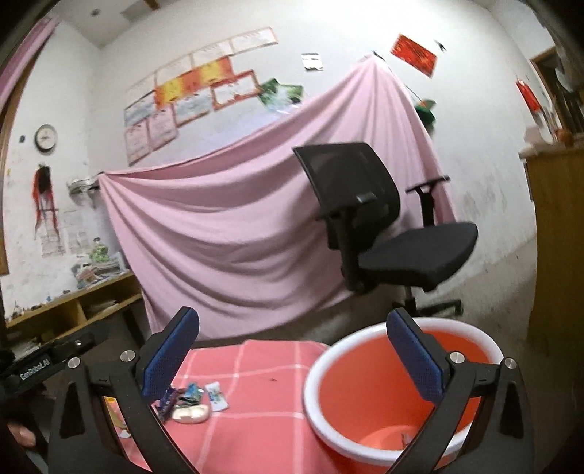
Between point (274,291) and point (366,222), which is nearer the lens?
Point (366,222).
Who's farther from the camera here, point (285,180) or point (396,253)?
Point (285,180).
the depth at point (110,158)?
1093 mm.
